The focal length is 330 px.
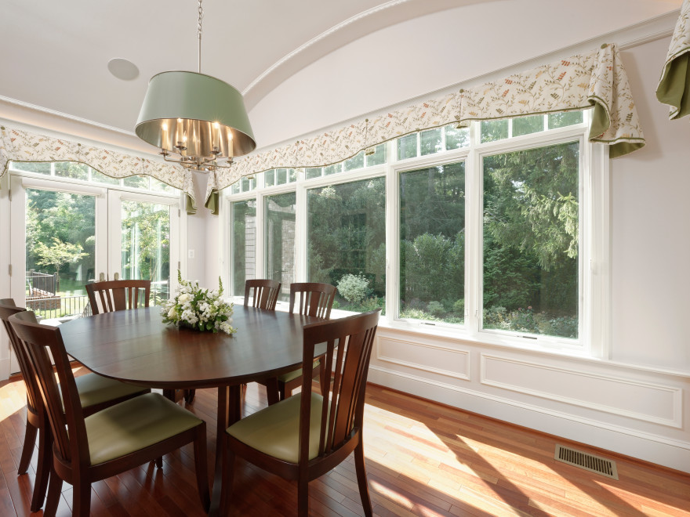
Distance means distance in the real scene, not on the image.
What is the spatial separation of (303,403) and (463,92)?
2435 millimetres

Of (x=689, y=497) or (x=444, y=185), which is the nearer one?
(x=689, y=497)

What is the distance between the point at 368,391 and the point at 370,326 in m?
1.94

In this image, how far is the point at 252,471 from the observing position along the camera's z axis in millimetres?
1870

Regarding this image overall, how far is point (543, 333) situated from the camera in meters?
2.43

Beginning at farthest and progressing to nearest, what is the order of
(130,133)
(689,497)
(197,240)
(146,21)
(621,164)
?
1. (197,240)
2. (130,133)
3. (146,21)
4. (621,164)
5. (689,497)

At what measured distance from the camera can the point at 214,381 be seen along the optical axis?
4.11 feet

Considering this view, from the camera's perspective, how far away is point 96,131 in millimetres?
3821

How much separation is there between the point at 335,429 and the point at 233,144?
1796mm

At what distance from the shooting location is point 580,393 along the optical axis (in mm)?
2168

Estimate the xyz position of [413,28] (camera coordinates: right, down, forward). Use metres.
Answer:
(0.58, -1.96, 2.83)

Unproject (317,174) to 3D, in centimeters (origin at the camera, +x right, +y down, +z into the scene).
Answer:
(-32, -96, 376)

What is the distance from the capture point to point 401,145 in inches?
122

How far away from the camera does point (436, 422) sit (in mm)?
2451

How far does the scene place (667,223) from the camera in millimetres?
1950

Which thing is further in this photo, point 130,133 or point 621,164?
point 130,133

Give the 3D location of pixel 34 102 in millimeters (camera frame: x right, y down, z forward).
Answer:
(-3122, -1569, 3314)

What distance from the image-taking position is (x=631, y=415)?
79.2 inches

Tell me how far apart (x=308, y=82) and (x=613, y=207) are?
303 centimetres

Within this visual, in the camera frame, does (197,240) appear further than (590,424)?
Yes

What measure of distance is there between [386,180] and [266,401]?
2235 mm

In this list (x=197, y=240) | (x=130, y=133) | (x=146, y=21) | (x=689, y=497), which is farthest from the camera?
(x=197, y=240)

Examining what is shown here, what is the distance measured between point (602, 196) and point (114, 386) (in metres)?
3.16
